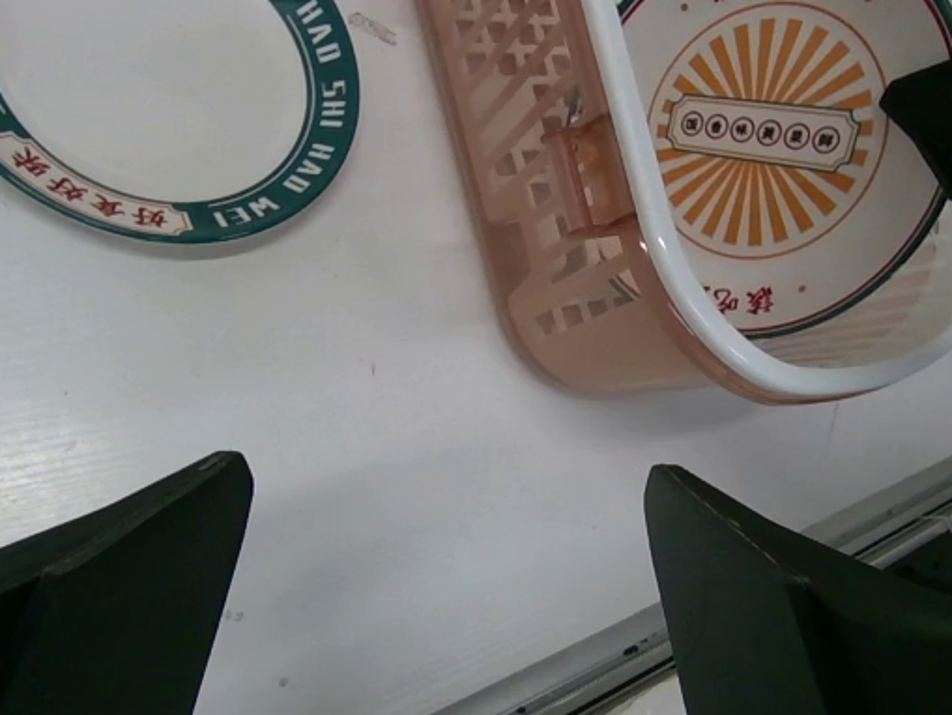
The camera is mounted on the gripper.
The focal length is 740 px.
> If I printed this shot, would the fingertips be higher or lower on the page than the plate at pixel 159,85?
Lower.
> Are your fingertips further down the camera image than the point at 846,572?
No.
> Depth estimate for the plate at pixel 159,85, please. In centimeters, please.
35.9 centimeters.
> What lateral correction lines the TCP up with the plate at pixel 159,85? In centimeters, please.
Left by 15.0 centimeters.
